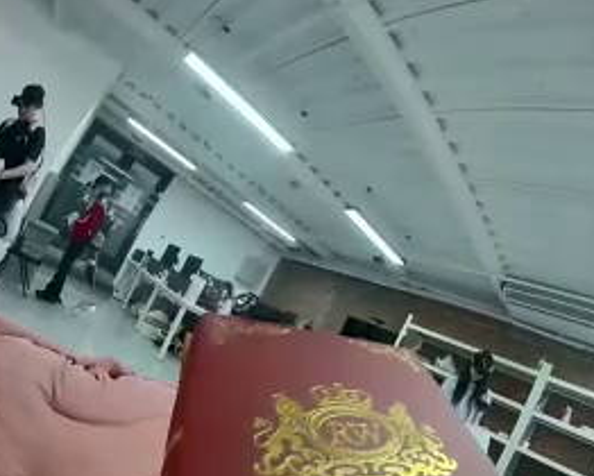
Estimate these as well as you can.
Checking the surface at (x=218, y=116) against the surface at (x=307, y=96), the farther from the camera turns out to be the surface at (x=218, y=116).
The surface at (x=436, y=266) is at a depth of 4.26 meters.
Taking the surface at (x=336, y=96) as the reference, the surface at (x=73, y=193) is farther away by 1.71 meters.
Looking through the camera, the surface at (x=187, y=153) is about 4.98 meters away.
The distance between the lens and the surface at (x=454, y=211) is 2.97 meters.
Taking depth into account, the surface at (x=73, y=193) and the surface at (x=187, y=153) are 1.60 meters apart.
